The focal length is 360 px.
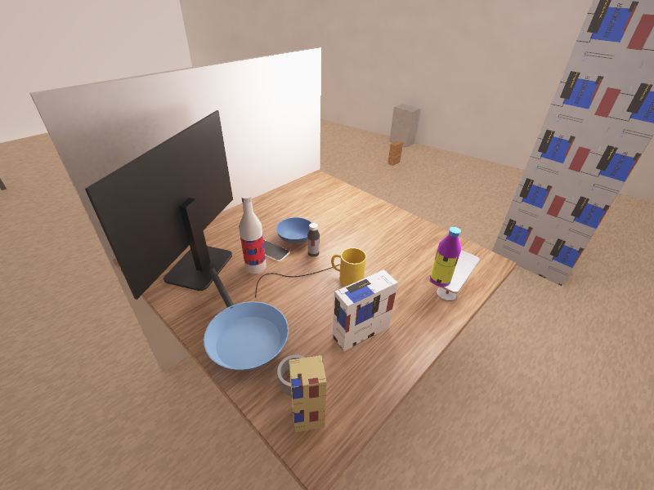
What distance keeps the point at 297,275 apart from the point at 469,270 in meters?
0.584

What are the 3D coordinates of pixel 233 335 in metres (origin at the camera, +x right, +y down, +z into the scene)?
(-0.281, 0.271, 1.067)

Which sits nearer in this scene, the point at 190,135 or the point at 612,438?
the point at 190,135

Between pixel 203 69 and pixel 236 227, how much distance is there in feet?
1.976

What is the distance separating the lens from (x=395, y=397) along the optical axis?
3.049 ft

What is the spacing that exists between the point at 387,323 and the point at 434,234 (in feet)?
1.862

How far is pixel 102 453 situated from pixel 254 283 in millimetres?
1034

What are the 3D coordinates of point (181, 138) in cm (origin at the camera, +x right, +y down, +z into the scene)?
(-43.6, -32.0, 106.8)

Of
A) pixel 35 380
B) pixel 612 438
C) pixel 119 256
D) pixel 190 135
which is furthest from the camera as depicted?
pixel 35 380

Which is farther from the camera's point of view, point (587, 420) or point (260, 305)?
point (587, 420)

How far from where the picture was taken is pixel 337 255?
1233 millimetres

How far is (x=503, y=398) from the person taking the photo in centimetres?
171.9

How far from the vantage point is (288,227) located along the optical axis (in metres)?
1.482

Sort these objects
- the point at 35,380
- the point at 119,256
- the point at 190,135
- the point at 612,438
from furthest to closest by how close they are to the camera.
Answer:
the point at 35,380 > the point at 612,438 > the point at 190,135 > the point at 119,256

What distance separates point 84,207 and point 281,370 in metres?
0.853

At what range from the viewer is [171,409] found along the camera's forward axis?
1.638 m

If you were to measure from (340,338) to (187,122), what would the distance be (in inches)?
37.15

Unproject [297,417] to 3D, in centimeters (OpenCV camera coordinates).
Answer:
(-6.6, 39.4, 81.1)

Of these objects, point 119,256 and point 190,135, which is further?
point 190,135

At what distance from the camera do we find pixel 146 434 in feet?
5.090

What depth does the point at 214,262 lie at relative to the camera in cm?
131.4

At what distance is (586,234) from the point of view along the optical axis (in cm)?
209.7

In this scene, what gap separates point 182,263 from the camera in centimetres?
130.6
